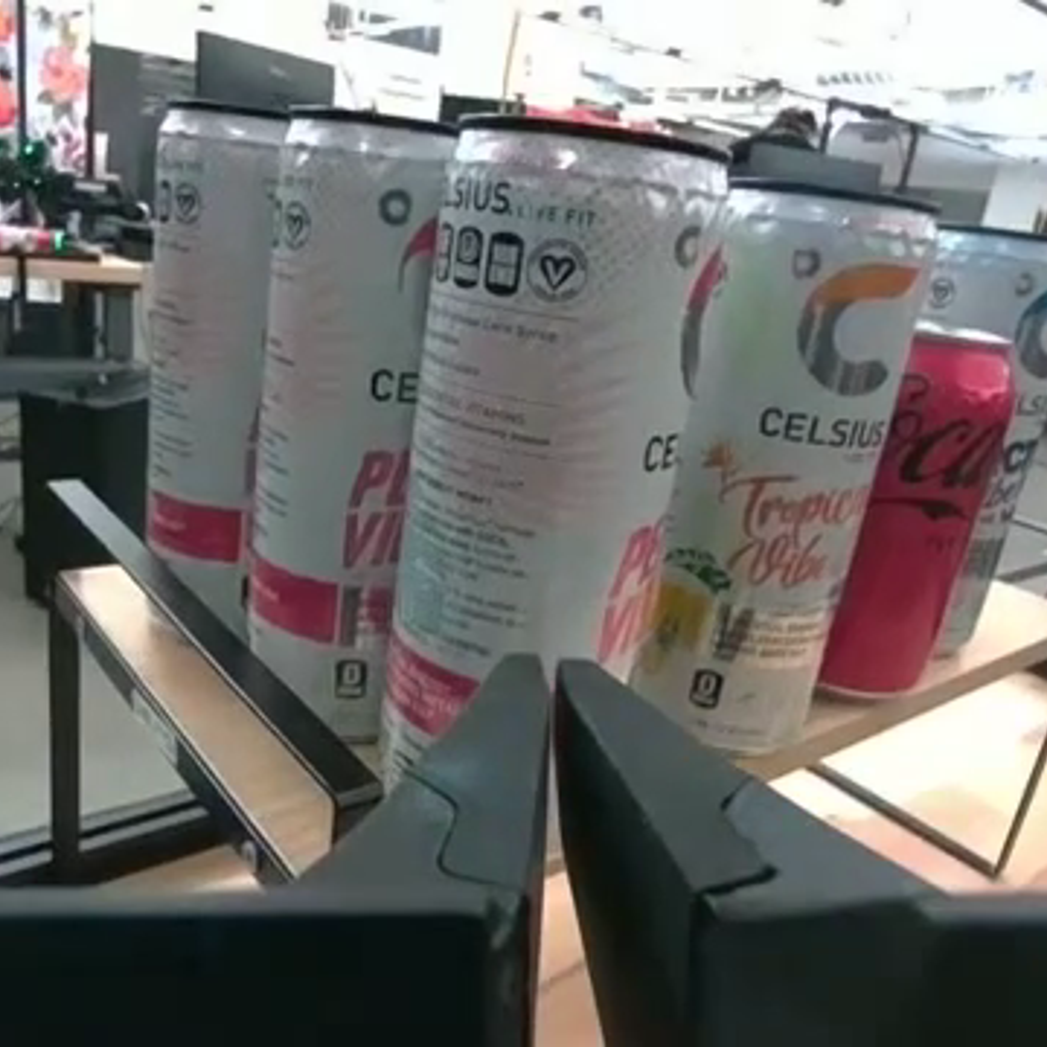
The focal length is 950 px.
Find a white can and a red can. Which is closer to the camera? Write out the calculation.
White can: pixel (219, 141), depth ≈ 24.0 cm
Red can: pixel (952, 420), depth ≈ 27.7 cm
Depths: 24.0 < 27.7
Answer: white can
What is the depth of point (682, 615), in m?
0.256
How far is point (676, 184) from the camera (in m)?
0.172
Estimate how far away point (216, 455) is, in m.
0.267
